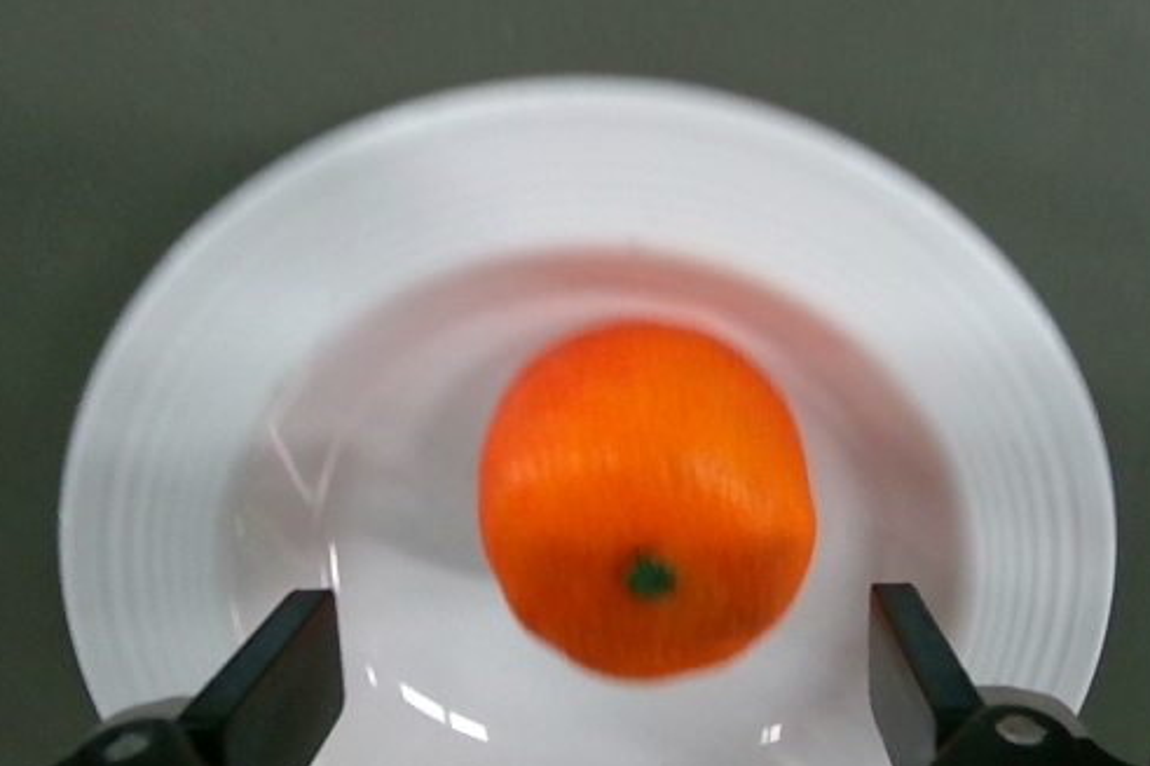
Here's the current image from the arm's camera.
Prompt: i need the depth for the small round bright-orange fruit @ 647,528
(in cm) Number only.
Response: 15.8

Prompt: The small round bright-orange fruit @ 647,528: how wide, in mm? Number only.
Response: 63

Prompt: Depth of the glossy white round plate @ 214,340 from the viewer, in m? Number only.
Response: 0.175

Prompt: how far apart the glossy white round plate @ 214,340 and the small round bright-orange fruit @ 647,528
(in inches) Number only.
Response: 3.6

